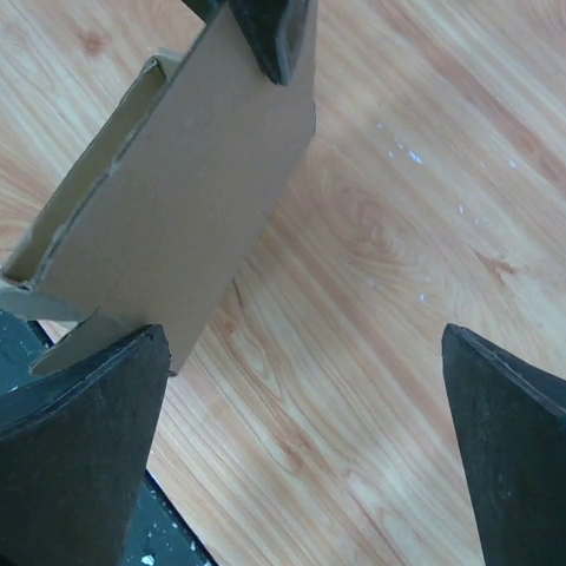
To grab the brown paper box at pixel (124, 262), do I steer left or right? Answer: left
